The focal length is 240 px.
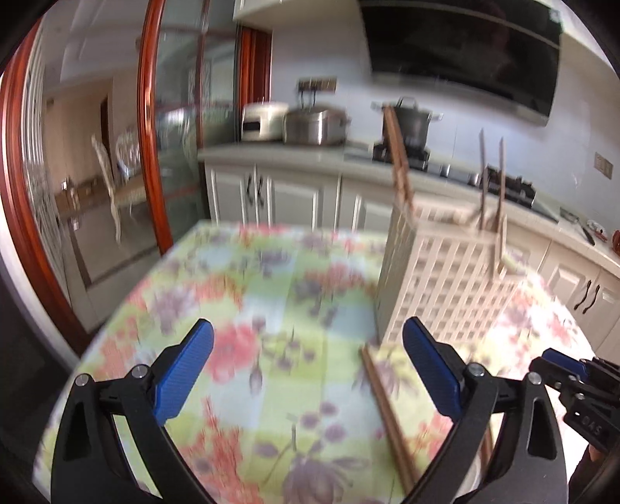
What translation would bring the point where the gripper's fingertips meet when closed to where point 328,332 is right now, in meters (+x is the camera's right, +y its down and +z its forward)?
(0.023, 0.054, 0.134)

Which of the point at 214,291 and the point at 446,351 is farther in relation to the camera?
the point at 214,291

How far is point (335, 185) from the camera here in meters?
0.79

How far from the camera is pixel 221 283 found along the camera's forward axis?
333mm

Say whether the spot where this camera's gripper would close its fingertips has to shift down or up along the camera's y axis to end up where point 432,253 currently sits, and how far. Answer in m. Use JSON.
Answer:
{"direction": "up", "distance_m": 0.036}

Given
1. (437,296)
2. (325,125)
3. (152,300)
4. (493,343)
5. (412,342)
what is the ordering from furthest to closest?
(325,125), (152,300), (493,343), (437,296), (412,342)

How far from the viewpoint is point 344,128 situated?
1059 millimetres

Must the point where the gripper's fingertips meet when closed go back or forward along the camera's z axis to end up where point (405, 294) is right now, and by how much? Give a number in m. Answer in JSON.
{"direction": "forward", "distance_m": 0.068}

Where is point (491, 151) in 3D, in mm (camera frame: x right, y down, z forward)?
(900, -509, 838)

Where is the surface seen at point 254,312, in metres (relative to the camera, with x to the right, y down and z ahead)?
(-0.067, 0.071, 0.287)

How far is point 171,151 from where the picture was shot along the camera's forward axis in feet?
3.51

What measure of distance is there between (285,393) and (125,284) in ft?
5.84

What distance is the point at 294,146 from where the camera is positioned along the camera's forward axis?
1022 mm

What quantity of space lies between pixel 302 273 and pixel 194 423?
0.26 m

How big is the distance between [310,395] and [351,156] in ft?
2.70

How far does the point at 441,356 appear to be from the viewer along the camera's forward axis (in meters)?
0.07

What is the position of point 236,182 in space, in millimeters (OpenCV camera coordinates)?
(-334, -334, 1030)

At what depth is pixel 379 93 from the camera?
3.313 feet

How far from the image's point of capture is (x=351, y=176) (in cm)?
74.2

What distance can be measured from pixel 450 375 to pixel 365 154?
0.94m

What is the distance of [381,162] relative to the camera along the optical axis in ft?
2.50

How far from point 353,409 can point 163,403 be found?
0.18m

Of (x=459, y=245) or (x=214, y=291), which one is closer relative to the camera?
(x=459, y=245)

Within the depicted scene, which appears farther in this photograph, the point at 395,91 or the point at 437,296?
the point at 395,91

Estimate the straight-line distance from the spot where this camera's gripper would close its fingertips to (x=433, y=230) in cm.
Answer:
11.3

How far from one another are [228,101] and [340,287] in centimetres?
150.2

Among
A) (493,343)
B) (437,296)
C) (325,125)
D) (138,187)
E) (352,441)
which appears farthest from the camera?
(138,187)
